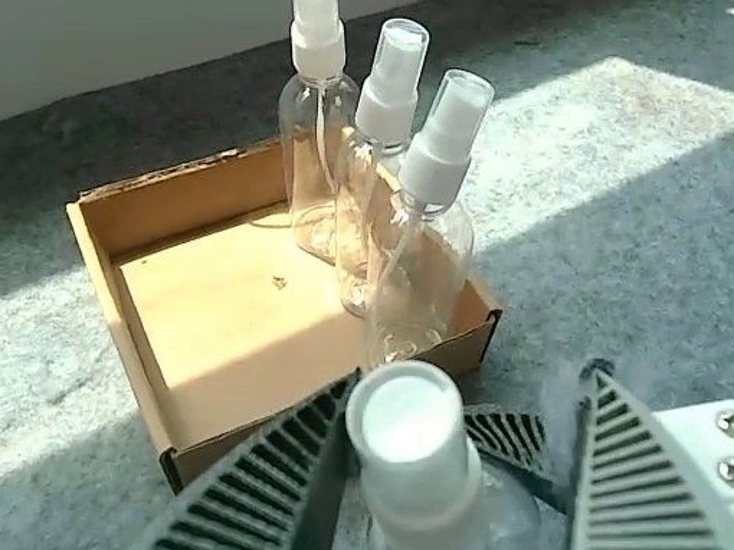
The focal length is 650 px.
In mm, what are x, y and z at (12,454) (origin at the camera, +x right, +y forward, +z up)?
(-150, 279, -76)

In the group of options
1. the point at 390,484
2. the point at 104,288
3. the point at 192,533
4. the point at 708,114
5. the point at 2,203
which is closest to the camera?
the point at 192,533

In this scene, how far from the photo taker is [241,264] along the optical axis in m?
0.353

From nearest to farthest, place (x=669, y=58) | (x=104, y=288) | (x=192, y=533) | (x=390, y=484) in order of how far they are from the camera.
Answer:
(x=192, y=533) → (x=390, y=484) → (x=104, y=288) → (x=669, y=58)

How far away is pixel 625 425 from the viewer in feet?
0.346

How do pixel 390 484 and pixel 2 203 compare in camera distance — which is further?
pixel 2 203

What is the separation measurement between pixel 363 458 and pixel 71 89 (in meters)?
0.412

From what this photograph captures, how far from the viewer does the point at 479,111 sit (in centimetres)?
21.4

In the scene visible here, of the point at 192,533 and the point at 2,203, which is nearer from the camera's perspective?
the point at 192,533

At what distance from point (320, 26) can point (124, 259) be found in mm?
167

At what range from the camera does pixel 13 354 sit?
31.3 cm

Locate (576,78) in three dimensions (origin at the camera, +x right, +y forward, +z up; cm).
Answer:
(15.7, 48.9, 14.7)

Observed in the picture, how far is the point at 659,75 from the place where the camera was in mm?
496

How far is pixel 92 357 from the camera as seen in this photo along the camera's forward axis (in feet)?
1.026

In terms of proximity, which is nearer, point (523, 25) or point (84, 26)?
point (84, 26)

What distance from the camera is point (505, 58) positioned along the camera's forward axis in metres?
0.506

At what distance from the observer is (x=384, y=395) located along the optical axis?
122 mm

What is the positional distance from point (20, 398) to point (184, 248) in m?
0.109

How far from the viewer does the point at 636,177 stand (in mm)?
414

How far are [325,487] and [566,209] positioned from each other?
0.318m

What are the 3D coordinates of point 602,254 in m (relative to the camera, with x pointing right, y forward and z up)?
(0.134, 0.367, 0.012)

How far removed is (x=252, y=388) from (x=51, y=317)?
4.38 inches

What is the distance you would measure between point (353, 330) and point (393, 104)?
12.4 centimetres
